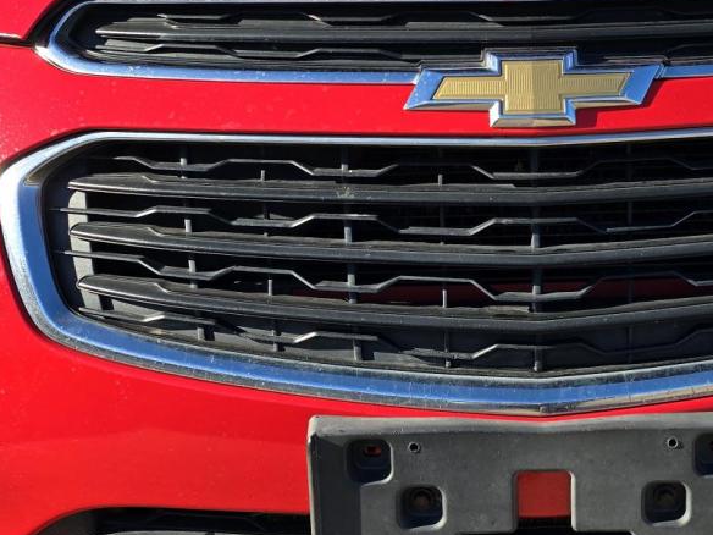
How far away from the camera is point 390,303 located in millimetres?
1355

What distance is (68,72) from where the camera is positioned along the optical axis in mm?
1406

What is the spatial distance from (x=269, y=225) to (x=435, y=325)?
22 centimetres

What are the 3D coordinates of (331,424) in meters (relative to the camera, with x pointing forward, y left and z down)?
(1.29, 0.02, 0.16)

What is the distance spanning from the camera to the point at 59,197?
1426 mm

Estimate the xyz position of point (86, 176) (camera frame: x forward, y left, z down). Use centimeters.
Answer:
(142, 30, -10)

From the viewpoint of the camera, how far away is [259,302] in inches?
54.0

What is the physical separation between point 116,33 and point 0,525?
564mm

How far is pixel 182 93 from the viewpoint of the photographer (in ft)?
4.47

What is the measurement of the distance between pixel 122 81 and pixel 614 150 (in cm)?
55

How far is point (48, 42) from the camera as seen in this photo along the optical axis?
1.43 m

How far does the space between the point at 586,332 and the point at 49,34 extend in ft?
2.28

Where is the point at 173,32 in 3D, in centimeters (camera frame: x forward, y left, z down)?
(140, 20, -27)

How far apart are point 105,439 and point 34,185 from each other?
0.96 feet

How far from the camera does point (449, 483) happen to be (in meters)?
1.27

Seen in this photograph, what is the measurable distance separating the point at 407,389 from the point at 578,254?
23 cm

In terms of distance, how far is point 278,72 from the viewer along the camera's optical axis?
1349mm

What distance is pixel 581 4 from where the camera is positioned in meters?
1.30
